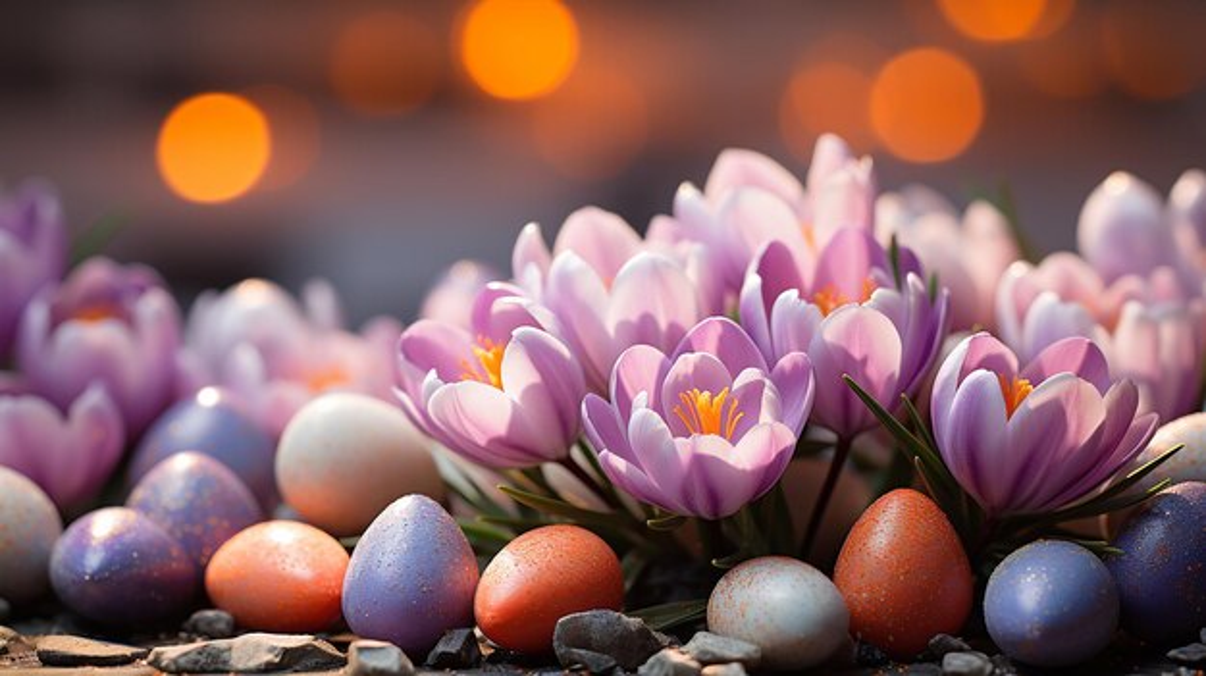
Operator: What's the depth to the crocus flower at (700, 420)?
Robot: Approx. 60.7 centimetres.
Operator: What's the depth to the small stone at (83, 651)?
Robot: Approx. 62.0 centimetres.
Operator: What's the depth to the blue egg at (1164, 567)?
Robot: Approx. 60.0 centimetres.
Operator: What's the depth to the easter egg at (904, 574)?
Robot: Approx. 59.6 centimetres.
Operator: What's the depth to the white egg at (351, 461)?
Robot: Approx. 68.0 centimetres.
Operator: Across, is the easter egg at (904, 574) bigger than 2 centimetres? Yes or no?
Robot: Yes.
